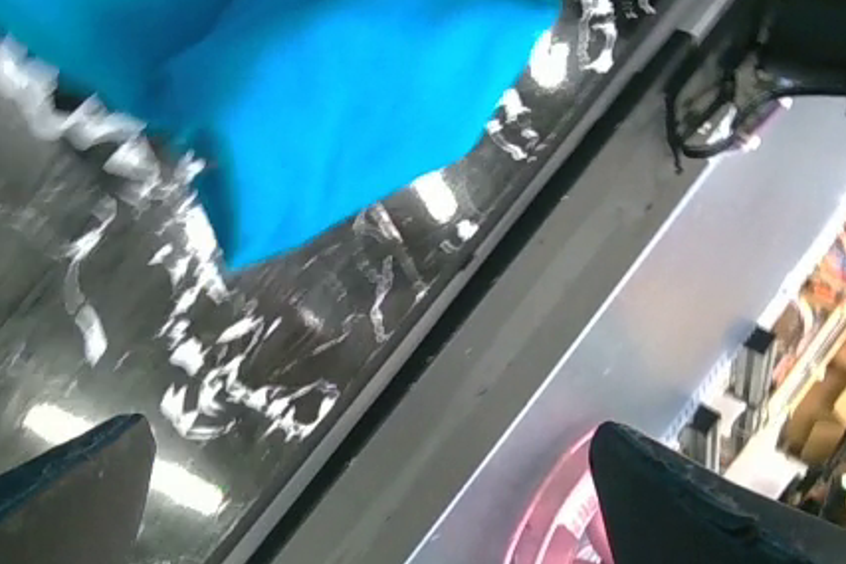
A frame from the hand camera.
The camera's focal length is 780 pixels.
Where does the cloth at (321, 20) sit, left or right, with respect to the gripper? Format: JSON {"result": "left"}
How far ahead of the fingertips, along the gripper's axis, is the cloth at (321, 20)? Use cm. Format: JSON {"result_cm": 7.7}
